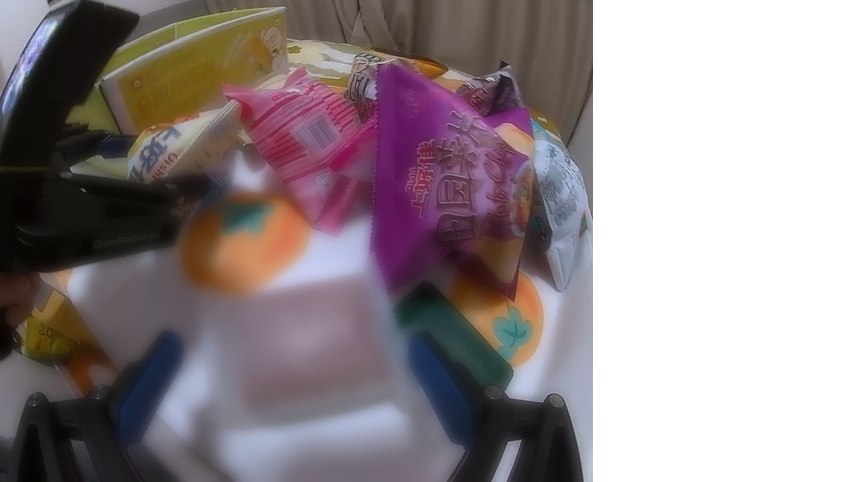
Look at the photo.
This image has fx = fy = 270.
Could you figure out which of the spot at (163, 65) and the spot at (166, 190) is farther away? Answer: the spot at (163, 65)
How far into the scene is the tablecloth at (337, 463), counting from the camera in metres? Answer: approximately 0.099 meters
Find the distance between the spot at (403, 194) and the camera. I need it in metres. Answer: approximately 0.124 meters
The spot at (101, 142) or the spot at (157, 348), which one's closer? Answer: the spot at (157, 348)
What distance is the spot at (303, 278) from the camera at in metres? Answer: approximately 0.167 meters
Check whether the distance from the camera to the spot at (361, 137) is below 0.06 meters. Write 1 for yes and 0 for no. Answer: 0
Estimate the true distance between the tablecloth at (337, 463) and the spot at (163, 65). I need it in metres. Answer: approximately 0.320 meters
